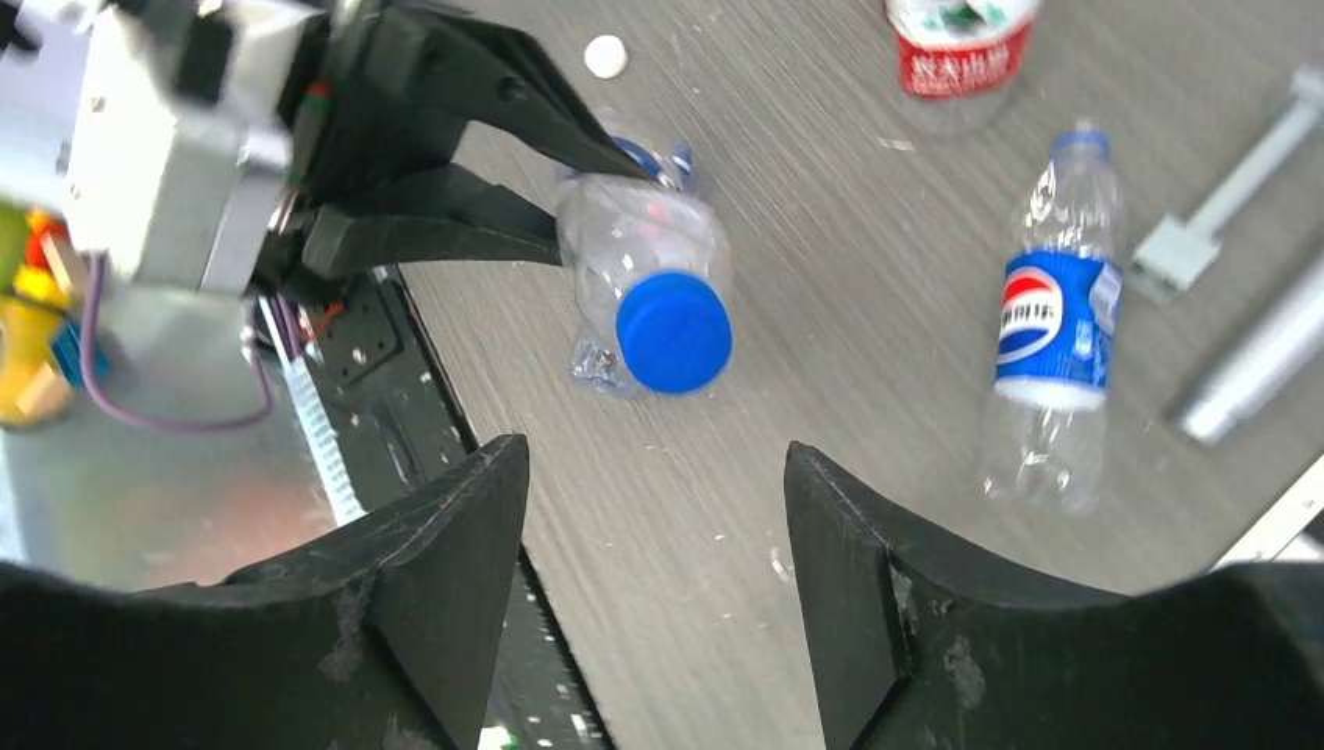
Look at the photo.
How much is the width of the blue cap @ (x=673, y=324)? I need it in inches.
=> 1.1 inches.
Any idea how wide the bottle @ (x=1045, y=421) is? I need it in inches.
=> 2.4 inches.
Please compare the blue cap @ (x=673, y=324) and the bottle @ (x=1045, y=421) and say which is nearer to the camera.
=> The blue cap.
